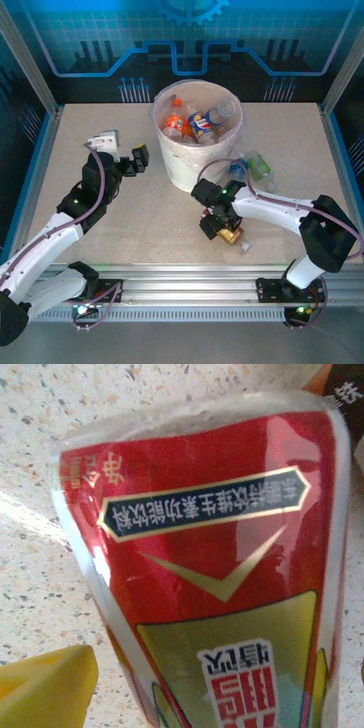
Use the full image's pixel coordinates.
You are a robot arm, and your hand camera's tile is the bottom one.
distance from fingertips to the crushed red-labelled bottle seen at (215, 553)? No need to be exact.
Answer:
about 0.05 metres
